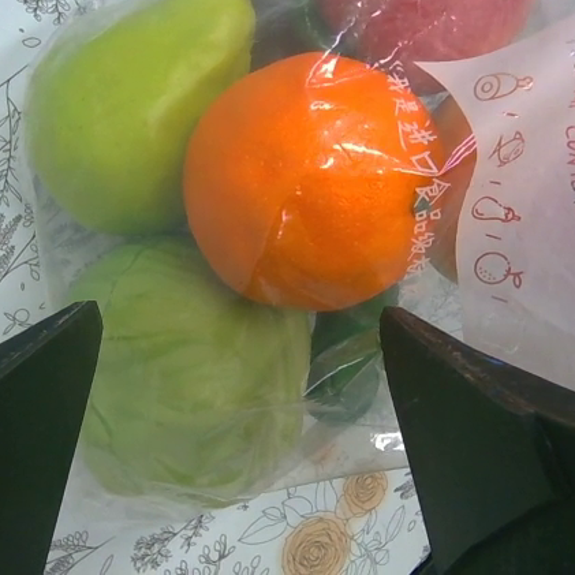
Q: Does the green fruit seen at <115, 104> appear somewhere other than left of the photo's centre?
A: No.
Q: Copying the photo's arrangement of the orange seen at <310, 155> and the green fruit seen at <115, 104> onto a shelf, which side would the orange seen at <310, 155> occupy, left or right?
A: Right.
